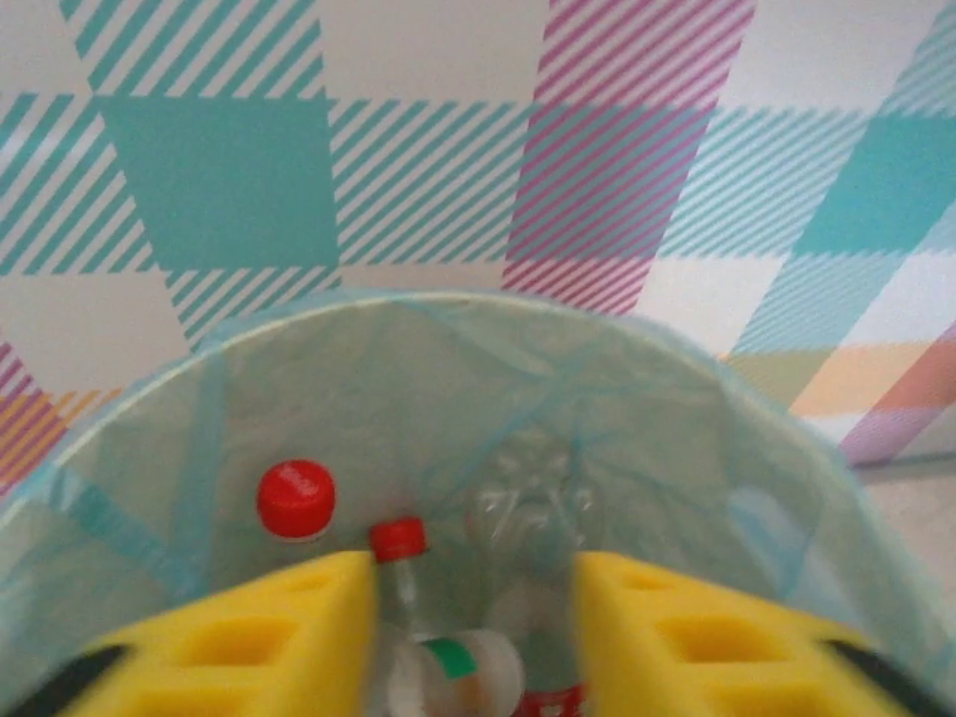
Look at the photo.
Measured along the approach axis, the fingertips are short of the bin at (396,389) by 15 cm.
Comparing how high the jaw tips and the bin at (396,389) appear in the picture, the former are lower.
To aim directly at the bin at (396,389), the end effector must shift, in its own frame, down.
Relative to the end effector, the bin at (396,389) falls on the left.
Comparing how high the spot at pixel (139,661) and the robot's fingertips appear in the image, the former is lower.
